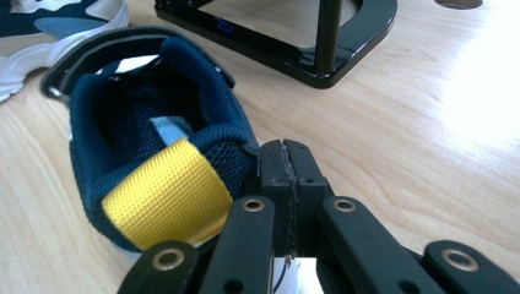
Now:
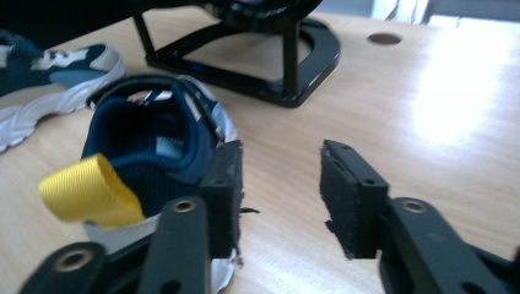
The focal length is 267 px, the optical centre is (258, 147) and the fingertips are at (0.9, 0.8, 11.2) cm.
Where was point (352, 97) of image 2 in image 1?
[403, 80]
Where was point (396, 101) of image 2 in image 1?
[460, 91]
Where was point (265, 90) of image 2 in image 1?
[292, 60]
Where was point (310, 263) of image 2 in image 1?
out of view
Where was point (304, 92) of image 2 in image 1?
[341, 68]
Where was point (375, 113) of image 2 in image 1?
[430, 106]
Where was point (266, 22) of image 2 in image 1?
out of view
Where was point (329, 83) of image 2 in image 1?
[374, 58]
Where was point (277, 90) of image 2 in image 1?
[307, 62]
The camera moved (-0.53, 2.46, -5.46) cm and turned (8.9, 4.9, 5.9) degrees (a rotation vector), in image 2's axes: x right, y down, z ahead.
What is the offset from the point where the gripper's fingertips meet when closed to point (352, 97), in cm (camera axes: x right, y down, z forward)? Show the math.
Same point in image 1: (403, 80)
Lens distortion: small
Without the rotation = (403, 80) rotated by (-8.9, -4.9, -5.9) degrees = (366, 112)
Shift in y = 112 - 97 = 15 px
Pixels from centre = 112 - 147 = -35 px
Depth = (focal length * move down - pixels from centre * move ahead) / shift = (267 * 2.46 - (-35) * (-5.46)) / 15 = (656.82 - 191.1) / 15 = 465.72 / 15 = 31.0 cm
Right of the camera = (x - centre x) * depth / focal length = (352 - 258) * 31.0 / 267 = 10.9 cm
Down from the camera = (y - centre y) * depth / focal length = (97 - 147) * 31.0 / 267 = -5.8 cm
From the fingertips = (right, down, depth) - fingertips = (10.9, -5.8, 31.0) - (0.9, 0.8, 11.2) = (10.0, -6.6, 19.8) cm
Between the fingers? no
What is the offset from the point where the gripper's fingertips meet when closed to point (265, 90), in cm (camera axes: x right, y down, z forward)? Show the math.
Same point in image 1: (292, 60)
Lens distortion: small
Without the rotation = (292, 60) rotated by (-8.9, -4.9, -5.9) degrees = (262, 103)
Shift in y = 103 - 90 = 13 px
Pixels from centre = 103 - 147 = -44 px
Depth = (focal length * move down - pixels from centre * move ahead) / shift = (267 * 2.46 - (-44) * (-5.46)) / 13 = (656.82 - 240.24) / 13 = 416.58 / 13 = 32.0 cm
Right of the camera = (x - centre x) * depth / focal length = (265 - 258) * 32.0 / 267 = 0.8 cm
Down from the camera = (y - centre y) * depth / focal length = (90 - 147) * 32.0 / 267 = -6.8 cm
From the fingertips = (right, down, depth) - fingertips = (0.8, -6.8, 32.0) - (0.9, 0.8, 11.2) = (-0.1, -7.6, 20.8) cm
Between the fingers? no
